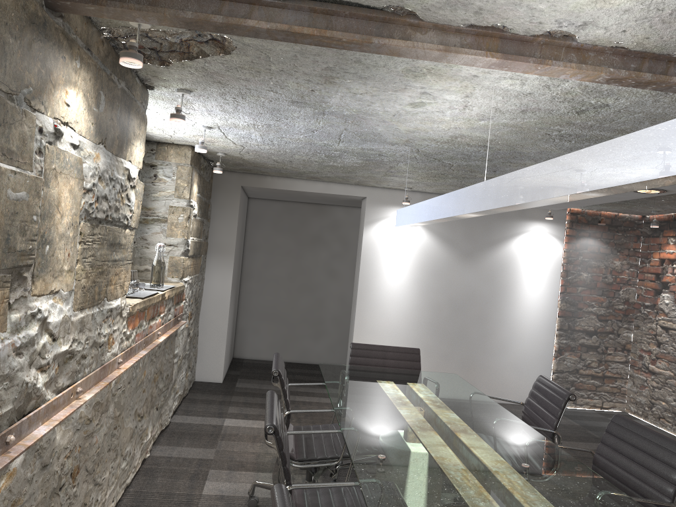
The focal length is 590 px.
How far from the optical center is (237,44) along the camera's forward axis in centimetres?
216

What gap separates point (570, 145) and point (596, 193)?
2.01m

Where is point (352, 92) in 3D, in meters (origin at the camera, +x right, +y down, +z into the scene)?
(0.06, -0.73, 2.64)

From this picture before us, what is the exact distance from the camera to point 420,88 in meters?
2.49

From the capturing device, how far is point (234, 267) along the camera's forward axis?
6.13 metres

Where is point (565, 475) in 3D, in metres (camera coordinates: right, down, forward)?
(0.81, 0.79, 2.08)

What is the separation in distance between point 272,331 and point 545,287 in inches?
130

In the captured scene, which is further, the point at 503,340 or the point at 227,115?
the point at 503,340

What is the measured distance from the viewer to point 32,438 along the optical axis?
5.66 feet

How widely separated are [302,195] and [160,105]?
3280mm

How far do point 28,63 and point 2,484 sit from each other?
120 cm

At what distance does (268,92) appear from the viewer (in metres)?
2.77

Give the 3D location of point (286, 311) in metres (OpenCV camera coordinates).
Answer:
(-0.65, 0.73, 7.37)

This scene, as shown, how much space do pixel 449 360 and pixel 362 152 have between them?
2.91 meters

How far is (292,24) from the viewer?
1.78 meters

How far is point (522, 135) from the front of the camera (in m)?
3.15

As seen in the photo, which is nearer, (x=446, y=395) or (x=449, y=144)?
(x=446, y=395)

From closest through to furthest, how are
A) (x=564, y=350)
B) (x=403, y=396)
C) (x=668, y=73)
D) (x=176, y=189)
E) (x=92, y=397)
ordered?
(x=668, y=73)
(x=92, y=397)
(x=403, y=396)
(x=176, y=189)
(x=564, y=350)

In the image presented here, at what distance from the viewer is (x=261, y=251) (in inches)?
289

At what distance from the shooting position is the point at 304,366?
23.6 feet

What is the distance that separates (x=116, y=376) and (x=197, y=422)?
2.16 meters

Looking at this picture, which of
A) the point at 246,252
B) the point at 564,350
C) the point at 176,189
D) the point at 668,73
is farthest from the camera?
the point at 246,252

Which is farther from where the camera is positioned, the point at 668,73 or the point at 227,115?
the point at 227,115
